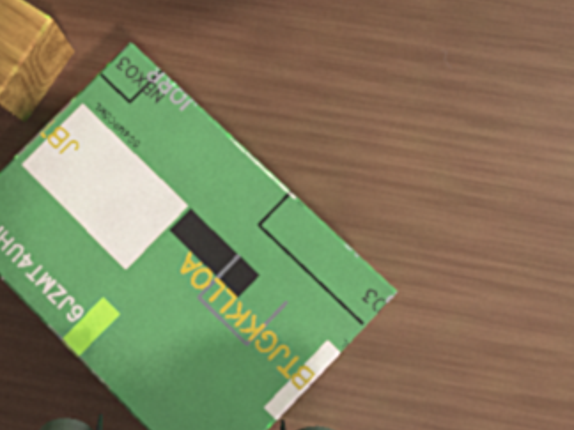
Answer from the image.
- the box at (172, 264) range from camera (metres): 0.157
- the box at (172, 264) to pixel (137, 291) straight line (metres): 0.011
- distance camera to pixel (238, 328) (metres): 0.157
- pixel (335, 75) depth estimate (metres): 0.198
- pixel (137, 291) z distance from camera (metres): 0.156
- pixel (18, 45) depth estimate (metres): 0.165
